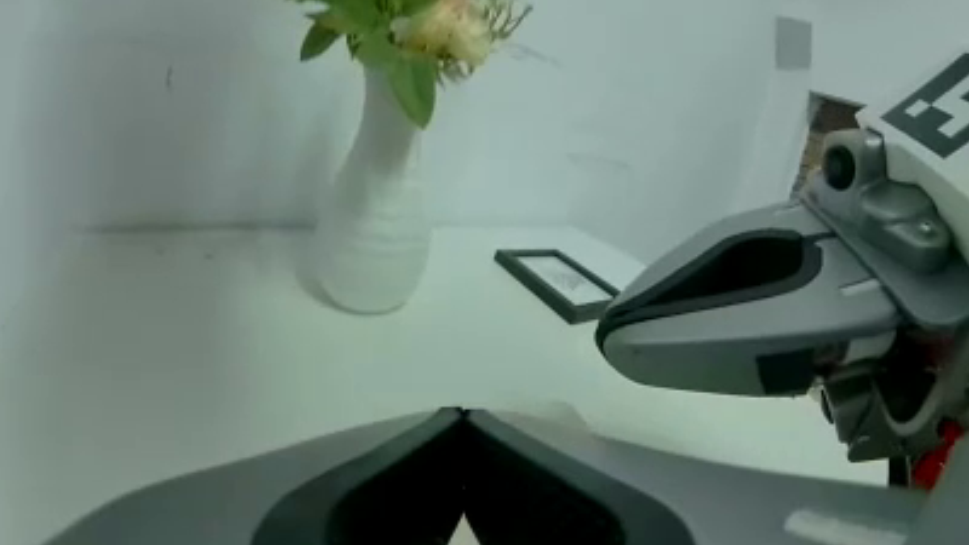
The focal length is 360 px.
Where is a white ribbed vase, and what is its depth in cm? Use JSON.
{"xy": [371, 236], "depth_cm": 26.8}
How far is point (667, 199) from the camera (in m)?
0.95
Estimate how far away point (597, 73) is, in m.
0.62
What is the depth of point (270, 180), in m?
0.40
